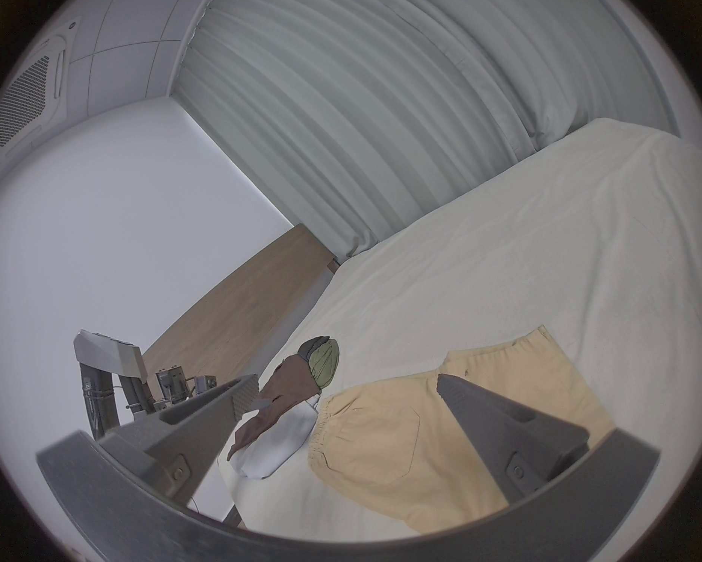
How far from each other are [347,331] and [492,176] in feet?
3.539

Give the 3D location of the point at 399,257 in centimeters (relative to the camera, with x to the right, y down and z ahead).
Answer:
(21.7, -10.5, 86.3)

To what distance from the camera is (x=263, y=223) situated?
4.362 ft

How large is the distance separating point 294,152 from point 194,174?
76.2 cm

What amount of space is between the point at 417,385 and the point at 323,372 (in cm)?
30.9

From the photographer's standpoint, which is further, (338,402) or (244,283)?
(244,283)

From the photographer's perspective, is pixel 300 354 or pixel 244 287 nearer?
pixel 300 354

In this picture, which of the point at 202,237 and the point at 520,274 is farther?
the point at 202,237

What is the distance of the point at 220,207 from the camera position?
1.140 m

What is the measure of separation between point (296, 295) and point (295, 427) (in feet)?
2.921

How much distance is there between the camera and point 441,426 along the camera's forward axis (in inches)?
8.81

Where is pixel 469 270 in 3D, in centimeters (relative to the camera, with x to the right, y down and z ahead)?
(30.2, -2.6, 45.5)

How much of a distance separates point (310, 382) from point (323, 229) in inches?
43.99

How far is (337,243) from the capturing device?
4.700ft

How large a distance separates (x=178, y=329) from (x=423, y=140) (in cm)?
154.3

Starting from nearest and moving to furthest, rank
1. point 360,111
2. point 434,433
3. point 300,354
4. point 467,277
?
point 434,433 → point 467,277 → point 300,354 → point 360,111

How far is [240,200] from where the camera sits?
1257mm

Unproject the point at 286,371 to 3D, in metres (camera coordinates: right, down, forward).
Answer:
(-0.217, 0.306, 0.607)

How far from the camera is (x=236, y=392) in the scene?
0.068m

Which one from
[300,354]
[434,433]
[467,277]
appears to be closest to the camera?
[434,433]

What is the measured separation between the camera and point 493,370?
0.220 metres

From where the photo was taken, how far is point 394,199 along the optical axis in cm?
112.1

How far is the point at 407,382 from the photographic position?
1.011 ft
